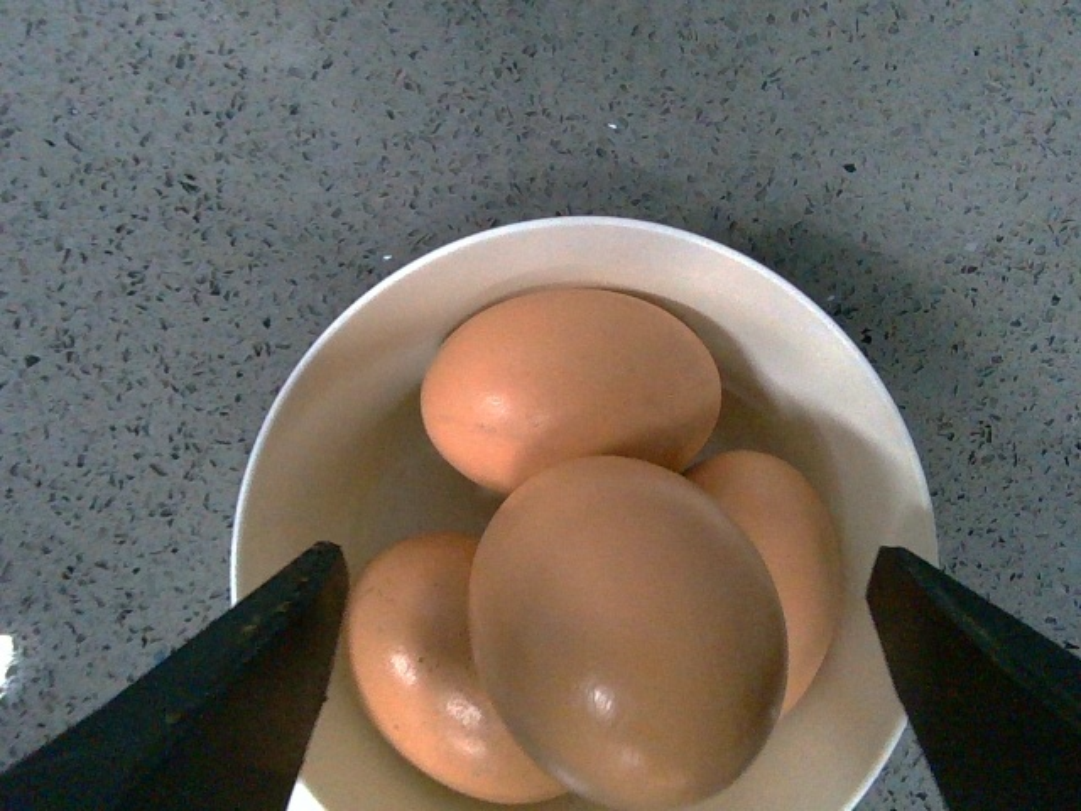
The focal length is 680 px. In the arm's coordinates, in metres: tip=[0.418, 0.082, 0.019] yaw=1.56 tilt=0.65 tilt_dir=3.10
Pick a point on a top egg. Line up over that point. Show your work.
Top egg: at (630, 629)
Spot straight below the gripper: (594, 564)
Error right in the image ≈ 0.002 m
Error up in the image ≈ -0.005 m
Image right, in the arm's axes = (cos(yaw), sin(yaw)) = (cos(1.56), sin(1.56)) = (0.011, 1.000)
Image up, in the arm's axes = (-sin(yaw), cos(yaw)) = (-1.000, 0.011)
Move = error right × image right + error up × image up = 0.002 × (0.011, 1.000) + (-0.005) × (-1.000, 0.011) = (0.005, 0.002) m
New position = tip + move = (0.418, 0.082) + (0.005, 0.002) = (0.423, 0.084) m
Length of the move = √(0.005² + 0.002²) = 0.005 m
Lined up before moving (within 0.02 m)? 0.005 < 0.02, so yes
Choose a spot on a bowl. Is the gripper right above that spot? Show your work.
Bowl: at (340, 370)
Spot straight below the gripper: (594, 564)
Error right in the image ≈ -0.042 m
Error up in the image ≈ 0.031 m
Image right, in the arm's axes = (cos(yaw), sin(yaw)) = (cos(1.56), sin(1.56)) = (0.011, 1.000)
Image up, in the arm's axes = (-sin(yaw), cos(yaw)) = (-1.000, 0.011)
Move = error right × image right + error up × image up = -0.042 × (0.011, 1.000) + 0.031 × (-1.000, 0.011) = (-0.031, -0.042) m
New position = tip + move = (0.418, 0.082) + (-0.031, -0.042) = (0.387, 0.040) m
Length of the move = √((-0.031)² + (-0.042)²) = 0.052 m
Lined up (within 0.02 m)? 0.052 ≥ 0.02, so no
